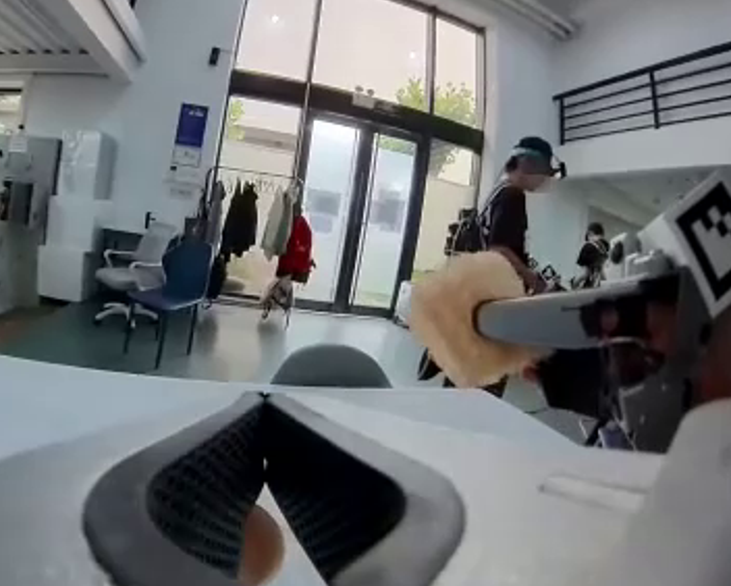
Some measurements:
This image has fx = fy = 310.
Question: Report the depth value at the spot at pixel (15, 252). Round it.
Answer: 1.7m

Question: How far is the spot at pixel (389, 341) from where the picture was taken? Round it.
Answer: 3.5m

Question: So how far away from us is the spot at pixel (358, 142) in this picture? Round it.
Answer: 3.6m

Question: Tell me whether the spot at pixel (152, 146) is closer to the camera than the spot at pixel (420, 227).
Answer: Yep

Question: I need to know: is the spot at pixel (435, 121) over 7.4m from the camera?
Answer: Nope

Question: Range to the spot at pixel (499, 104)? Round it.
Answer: 4.0m

